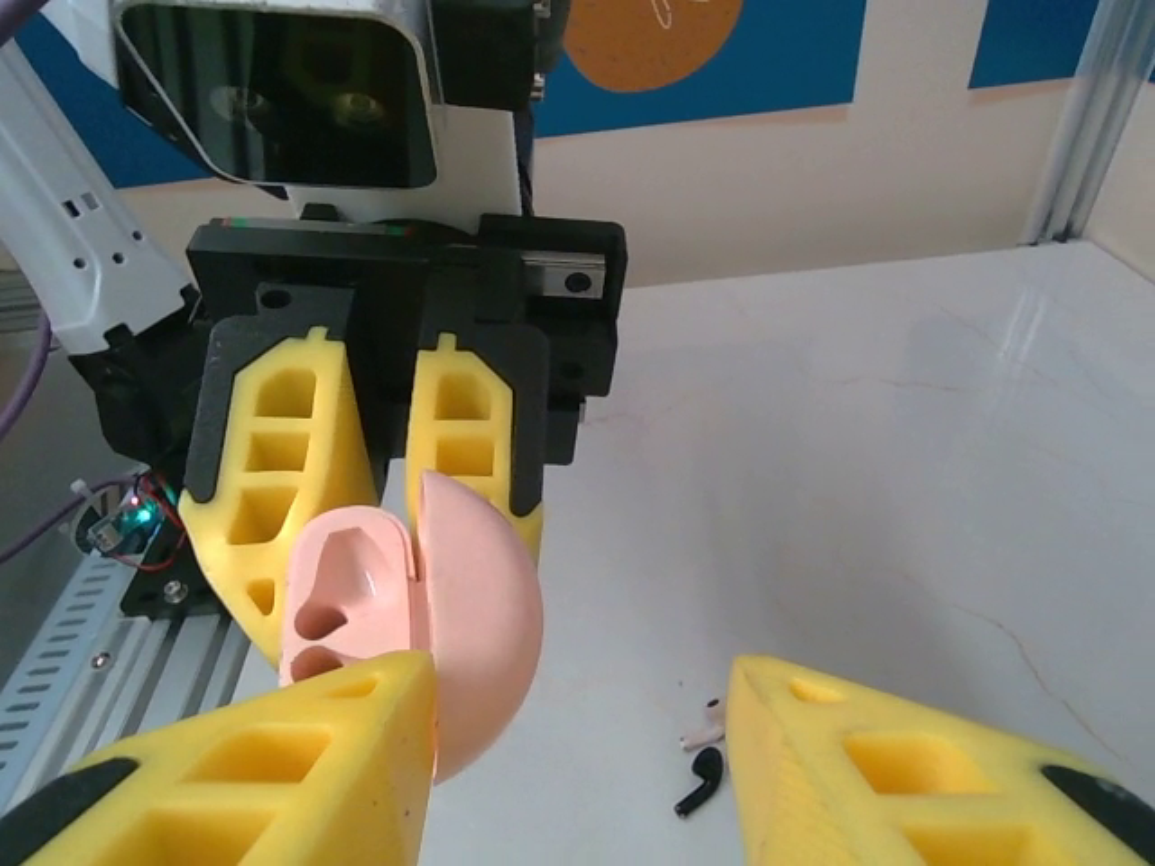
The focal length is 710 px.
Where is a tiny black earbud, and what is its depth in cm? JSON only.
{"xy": [708, 765], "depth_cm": 31.8}
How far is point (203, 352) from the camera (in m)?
0.404
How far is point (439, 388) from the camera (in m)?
0.136
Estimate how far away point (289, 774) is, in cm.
7.2
